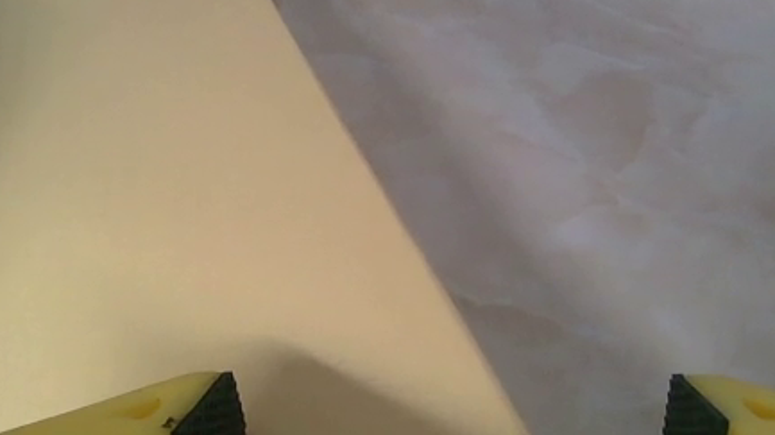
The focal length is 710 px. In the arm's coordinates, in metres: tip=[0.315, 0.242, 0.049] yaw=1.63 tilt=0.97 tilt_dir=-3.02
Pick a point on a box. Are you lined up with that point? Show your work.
Box: at (95, 192)
Spot straight below the gripper: (458, 412)
Offset right in the image ≈ -0.057 m
Offset up in the image ≈ 0.034 m
Image right, in the arm's axes = (cos(yaw), sin(yaw)) = (cos(1.63), sin(1.63)) = (-0.059, 0.998)
Image up, in the arm's axes = (-sin(yaw), cos(yaw)) = (-0.998, -0.059)
Move = offset right * image right + offset up * image up = -0.057 * (-0.059, 0.998) + 0.034 * (-0.998, -0.059) = (-0.031, -0.059) m
New position = tip + move = (0.315, 0.242) + (-0.031, -0.059) = (0.284, 0.183) m
Length of the move = sqrt((-0.031)^2 + (-0.059)^2) = 0.067 m
Lined up (within 0.02 m)? 0.067 >= 0.02, so no
